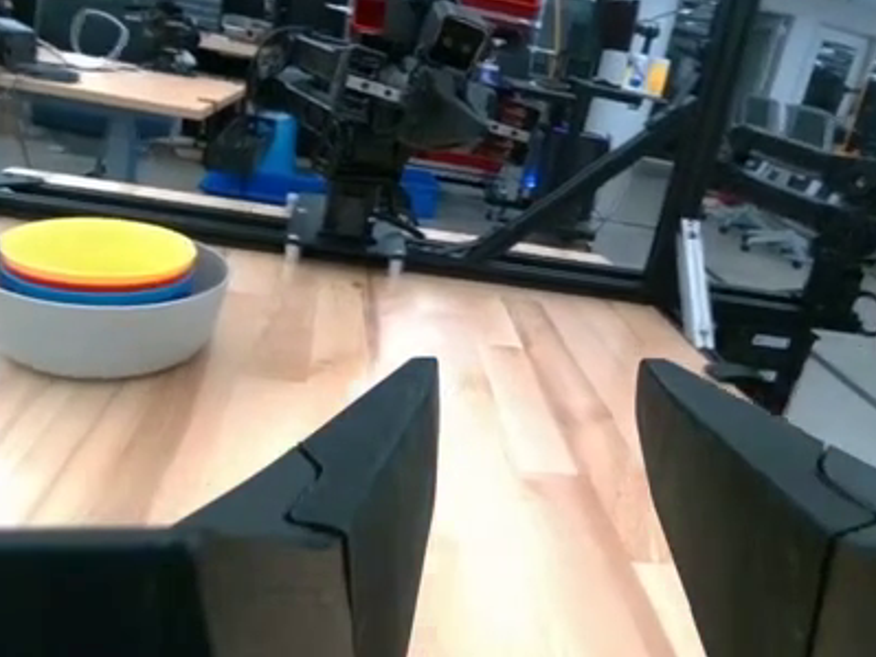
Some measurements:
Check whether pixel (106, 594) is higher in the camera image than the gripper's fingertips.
No

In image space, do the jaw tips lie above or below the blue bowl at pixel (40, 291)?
Below

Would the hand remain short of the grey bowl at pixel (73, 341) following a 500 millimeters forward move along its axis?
No

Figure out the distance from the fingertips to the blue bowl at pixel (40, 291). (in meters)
0.432 meters

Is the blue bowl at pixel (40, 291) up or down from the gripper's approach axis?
Down

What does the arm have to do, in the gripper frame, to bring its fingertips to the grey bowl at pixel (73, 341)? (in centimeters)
Left: 26.0 centimeters; down: 13.3 centimeters; forward: 29.7 centimeters

